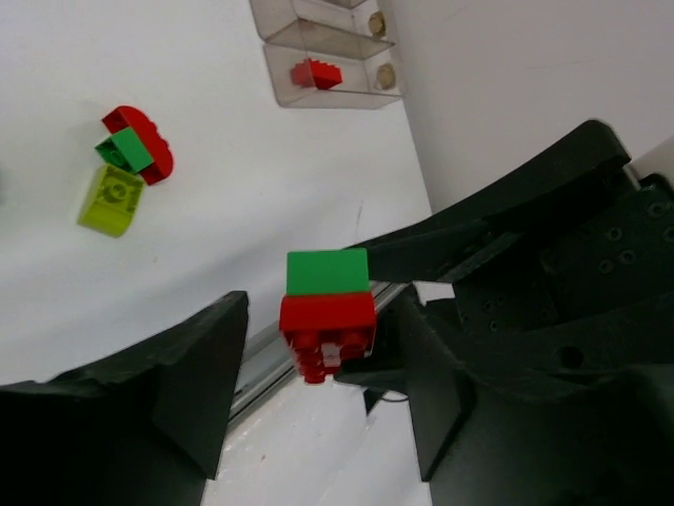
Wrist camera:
[request] When painting this scene from back to front, would the green brick @ 335,271 be painted before the green lego @ 116,190?
[reply] no
[request] Imagine looking back at the camera from the far side of the scene. Would the green brick @ 335,271 be on your right or left compared to the green lego @ 116,190?
[reply] left
[request] Panning which way, right or left, would be sensible if you want the green lego @ 116,190 centred in the shot?
[reply] left
